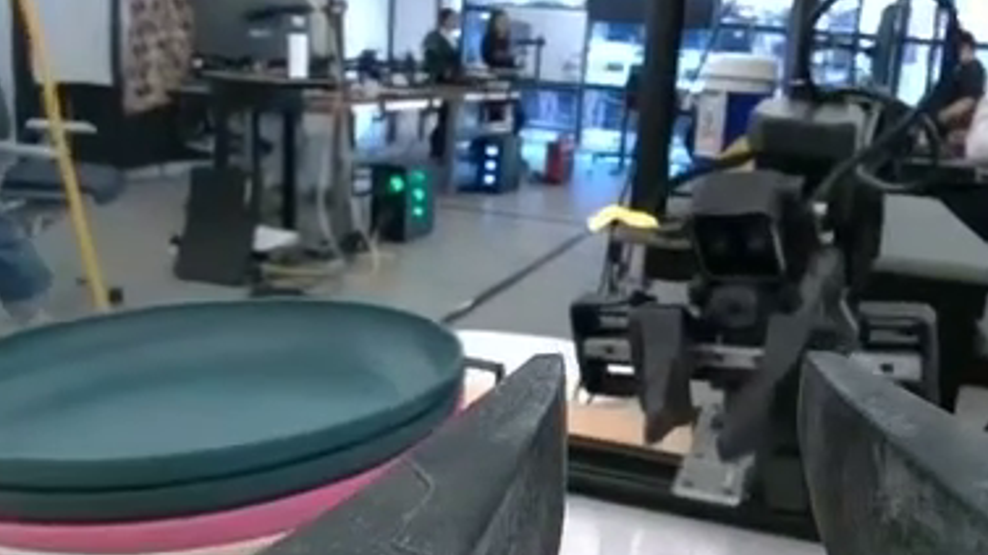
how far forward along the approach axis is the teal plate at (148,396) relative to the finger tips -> 22.2 cm
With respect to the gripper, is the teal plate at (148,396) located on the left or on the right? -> left
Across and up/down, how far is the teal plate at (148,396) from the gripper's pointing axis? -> left by 20.8 cm, down by 12.4 cm
